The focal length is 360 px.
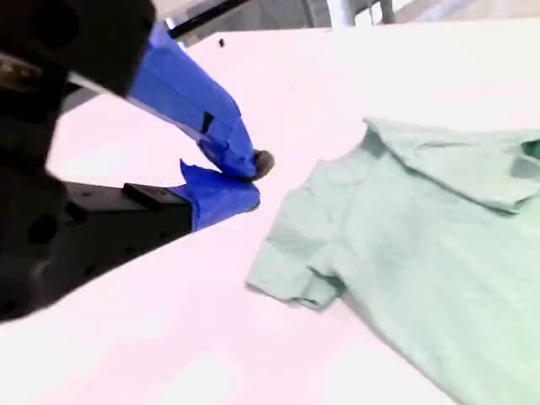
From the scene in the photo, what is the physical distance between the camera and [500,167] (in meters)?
0.222

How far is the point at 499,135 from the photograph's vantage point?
0.788 ft

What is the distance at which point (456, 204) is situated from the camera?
217 mm

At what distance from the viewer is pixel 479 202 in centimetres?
21.1

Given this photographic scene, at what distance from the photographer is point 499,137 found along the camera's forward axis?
239 mm

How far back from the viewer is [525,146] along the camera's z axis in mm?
226

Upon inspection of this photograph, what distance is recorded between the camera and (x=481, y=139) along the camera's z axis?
244mm

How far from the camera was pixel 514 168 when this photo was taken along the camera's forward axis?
21.8cm

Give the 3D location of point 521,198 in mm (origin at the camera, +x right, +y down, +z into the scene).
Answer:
(125, 2, 200)

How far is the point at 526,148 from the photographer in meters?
0.226
